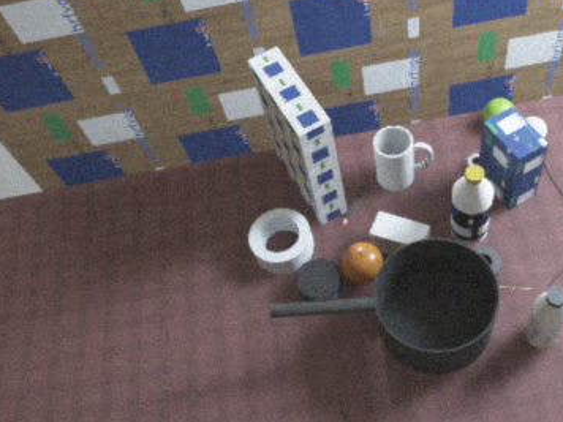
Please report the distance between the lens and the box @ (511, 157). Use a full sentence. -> From the viewpoint of this photo, the box @ (511, 157) is 44.0 inches away.
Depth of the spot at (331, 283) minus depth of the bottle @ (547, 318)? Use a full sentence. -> The camera's distance to the spot at (331, 283) is greater than its distance to the bottle @ (547, 318) by 7.4 inches.
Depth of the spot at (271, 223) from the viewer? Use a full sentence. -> The depth of the spot at (271, 223) is 50.1 inches.
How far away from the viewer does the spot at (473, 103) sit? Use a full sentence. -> The spot at (473, 103) lies at roughly 68.2 inches from the camera.
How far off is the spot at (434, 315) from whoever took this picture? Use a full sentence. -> The estimated depth of the spot at (434, 315) from the camera is 45.2 inches.
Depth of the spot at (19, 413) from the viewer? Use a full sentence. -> The distance from the camera to the spot at (19, 413) is 47.3 inches.
